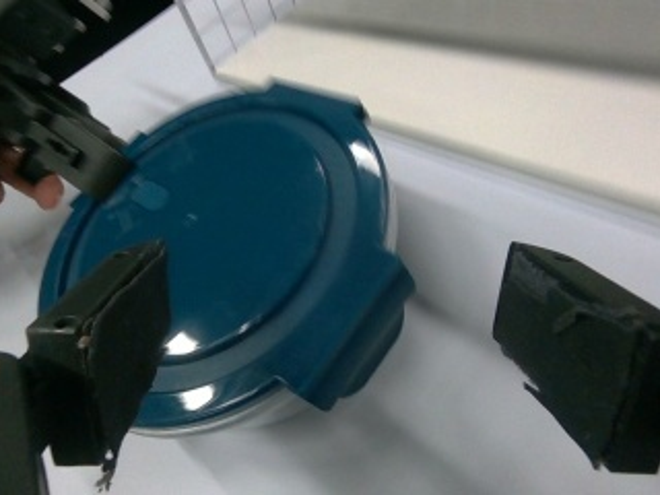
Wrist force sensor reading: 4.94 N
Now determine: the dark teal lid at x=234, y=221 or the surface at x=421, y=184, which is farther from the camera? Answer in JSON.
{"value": "surface at x=421, y=184"}
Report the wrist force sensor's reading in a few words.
4.94 N
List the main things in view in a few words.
Lidded container, black gripper parts, fingertips, white surface, wire rack
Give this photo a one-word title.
Container
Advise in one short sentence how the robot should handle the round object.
Grip it firmly by its opposite sides and keep it level while lifting.
